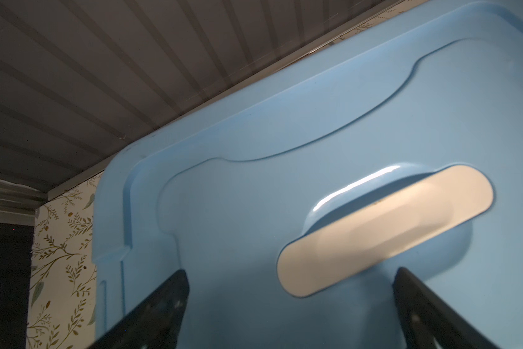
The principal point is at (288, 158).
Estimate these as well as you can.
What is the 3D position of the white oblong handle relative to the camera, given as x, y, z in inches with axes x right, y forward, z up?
[1.9, 4.2, -1.3]

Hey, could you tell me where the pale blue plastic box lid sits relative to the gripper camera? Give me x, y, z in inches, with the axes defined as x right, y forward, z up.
[0.6, 5.6, 1.0]

